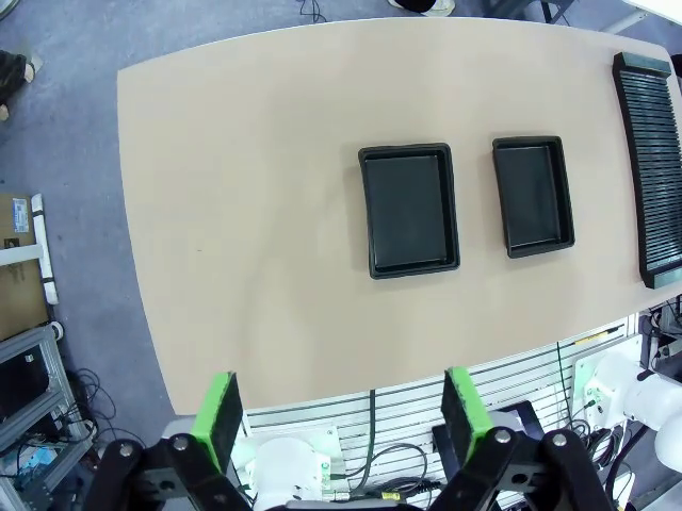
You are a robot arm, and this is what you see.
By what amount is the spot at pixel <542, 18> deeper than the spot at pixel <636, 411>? 79.4 cm
